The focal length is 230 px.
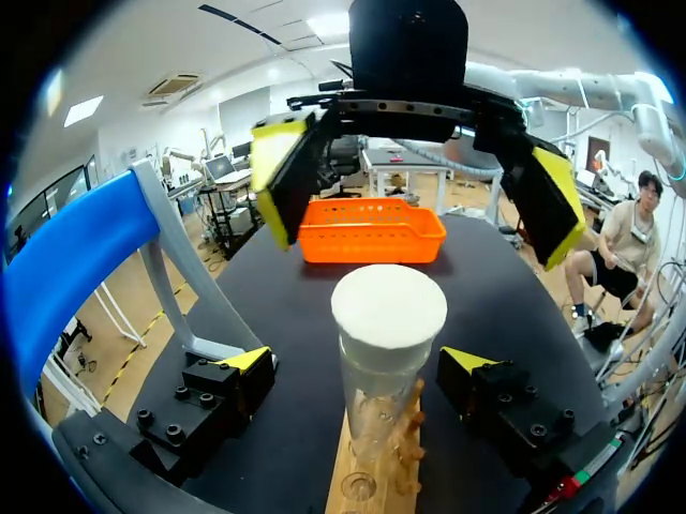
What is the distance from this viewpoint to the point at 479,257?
44.2 centimetres

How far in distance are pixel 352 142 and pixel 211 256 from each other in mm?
2349

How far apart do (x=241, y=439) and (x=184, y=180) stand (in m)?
3.62

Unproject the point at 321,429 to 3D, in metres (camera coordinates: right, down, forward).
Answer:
(-0.035, 0.171, 0.193)

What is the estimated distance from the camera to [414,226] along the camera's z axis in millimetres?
520

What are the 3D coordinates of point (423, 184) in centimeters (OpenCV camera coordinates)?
(124.6, -147.8, 373.0)

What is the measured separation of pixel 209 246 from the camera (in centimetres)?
232.0

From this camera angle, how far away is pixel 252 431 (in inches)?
7.29

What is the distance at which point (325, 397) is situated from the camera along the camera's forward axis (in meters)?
0.23

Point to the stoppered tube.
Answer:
[388,322]

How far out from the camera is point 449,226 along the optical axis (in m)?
0.57

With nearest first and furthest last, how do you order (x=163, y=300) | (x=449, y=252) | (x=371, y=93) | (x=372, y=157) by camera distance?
(x=371, y=93), (x=163, y=300), (x=449, y=252), (x=372, y=157)

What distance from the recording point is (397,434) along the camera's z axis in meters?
0.17

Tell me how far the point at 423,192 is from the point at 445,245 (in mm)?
3155

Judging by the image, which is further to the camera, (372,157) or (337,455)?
(372,157)

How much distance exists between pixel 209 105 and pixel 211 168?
4.62 metres

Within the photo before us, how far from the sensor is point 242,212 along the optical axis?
226.8 centimetres

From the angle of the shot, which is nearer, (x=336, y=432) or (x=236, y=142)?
(x=336, y=432)
